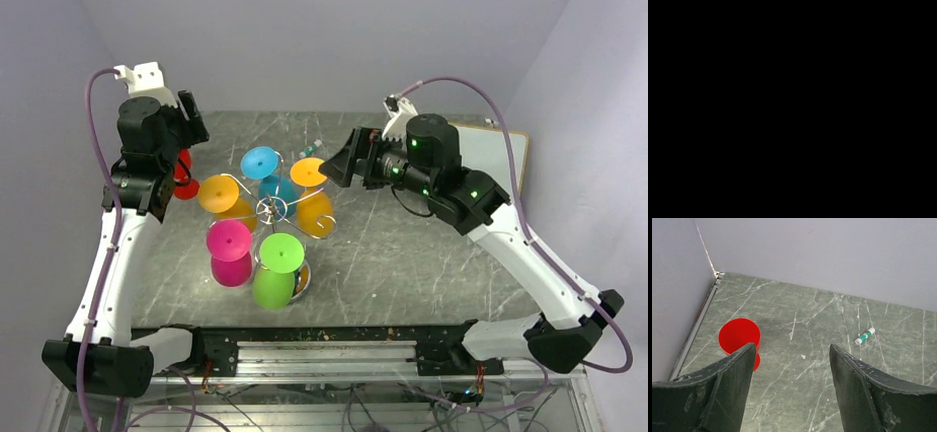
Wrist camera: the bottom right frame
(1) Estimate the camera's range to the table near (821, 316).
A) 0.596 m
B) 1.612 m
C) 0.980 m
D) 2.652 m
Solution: A) 0.596 m
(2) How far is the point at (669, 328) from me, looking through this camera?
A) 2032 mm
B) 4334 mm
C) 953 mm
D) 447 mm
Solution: D) 447 mm
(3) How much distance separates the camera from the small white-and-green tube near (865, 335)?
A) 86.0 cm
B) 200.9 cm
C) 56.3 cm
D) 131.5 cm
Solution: C) 56.3 cm
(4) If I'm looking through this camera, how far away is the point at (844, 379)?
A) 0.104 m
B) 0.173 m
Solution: A) 0.104 m
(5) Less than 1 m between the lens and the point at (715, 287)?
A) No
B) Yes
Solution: B) Yes
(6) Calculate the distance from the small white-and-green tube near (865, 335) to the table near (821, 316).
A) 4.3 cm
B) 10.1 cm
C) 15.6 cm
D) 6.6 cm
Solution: C) 15.6 cm
